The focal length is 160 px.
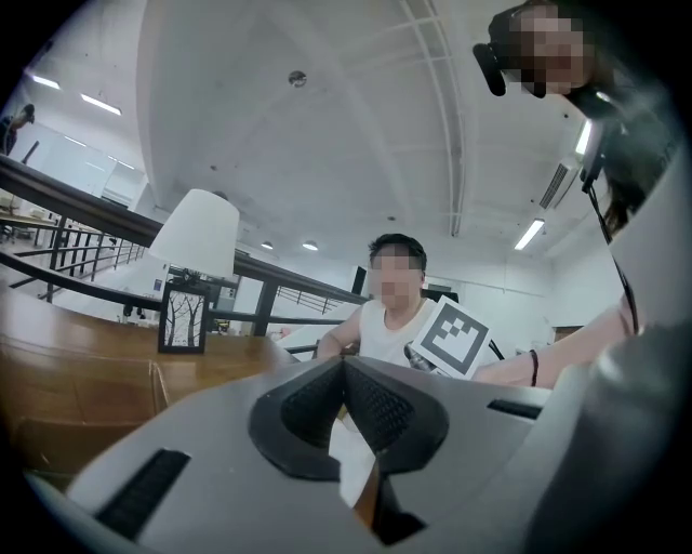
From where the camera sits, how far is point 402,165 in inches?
96.60

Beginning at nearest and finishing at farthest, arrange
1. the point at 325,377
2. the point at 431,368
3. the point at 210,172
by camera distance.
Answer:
the point at 325,377, the point at 431,368, the point at 210,172

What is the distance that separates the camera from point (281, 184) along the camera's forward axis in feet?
11.511

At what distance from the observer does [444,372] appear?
12.1 cm

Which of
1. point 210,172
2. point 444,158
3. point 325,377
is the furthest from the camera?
point 210,172

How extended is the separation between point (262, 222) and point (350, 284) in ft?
12.878

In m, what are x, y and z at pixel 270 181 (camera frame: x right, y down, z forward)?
(-1.743, -2.312, 3.411)

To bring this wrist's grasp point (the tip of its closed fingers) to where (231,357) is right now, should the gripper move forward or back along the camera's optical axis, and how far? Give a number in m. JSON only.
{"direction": "forward", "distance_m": 0.227}

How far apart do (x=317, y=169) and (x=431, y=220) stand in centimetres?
293.1

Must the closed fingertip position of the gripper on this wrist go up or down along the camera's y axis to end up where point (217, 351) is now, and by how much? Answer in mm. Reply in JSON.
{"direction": "down", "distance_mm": 135}

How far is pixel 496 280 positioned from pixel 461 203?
7.609 feet

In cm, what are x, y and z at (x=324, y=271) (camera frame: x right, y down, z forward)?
(-71.1, -24.4, 617.3)

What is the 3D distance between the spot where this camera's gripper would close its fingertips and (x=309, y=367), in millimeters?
35

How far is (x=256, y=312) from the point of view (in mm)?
632

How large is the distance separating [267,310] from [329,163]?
10.309 ft

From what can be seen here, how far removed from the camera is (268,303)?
66.3 centimetres

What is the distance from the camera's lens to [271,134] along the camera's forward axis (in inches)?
86.55

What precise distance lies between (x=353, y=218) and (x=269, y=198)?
241.2 cm

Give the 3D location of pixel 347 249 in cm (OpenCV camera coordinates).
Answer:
(14.3, -101.1, 581.7)

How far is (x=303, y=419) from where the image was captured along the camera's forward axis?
66mm

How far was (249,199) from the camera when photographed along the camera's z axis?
13.785ft

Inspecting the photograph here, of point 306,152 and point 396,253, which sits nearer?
point 396,253

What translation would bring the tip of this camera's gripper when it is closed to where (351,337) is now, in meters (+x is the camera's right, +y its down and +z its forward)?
(0.030, 0.217, 0.605)

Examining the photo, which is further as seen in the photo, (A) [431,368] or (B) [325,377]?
(A) [431,368]

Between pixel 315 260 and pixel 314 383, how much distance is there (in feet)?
21.081

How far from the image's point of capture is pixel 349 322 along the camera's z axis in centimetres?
74.0

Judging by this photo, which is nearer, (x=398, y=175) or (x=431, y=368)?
(x=431, y=368)
